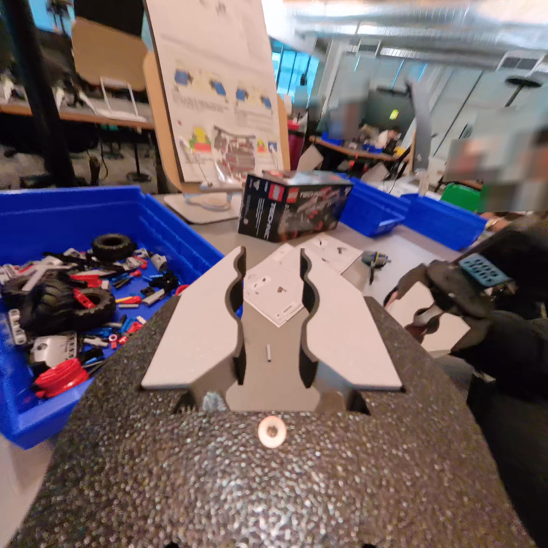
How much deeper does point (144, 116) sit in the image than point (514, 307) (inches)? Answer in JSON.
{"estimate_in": 15.7}
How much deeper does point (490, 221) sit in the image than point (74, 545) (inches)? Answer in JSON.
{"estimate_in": 38.7}
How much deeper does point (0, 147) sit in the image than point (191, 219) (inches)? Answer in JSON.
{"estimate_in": 62.6}
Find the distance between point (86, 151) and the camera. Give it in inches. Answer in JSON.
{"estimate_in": 55.3}
